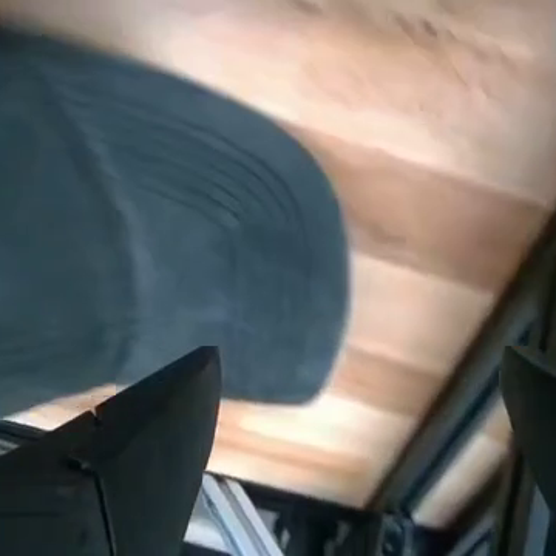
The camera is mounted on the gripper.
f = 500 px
How long is a straight line from the fingertips to the hat at [82, 226]?
150 mm.
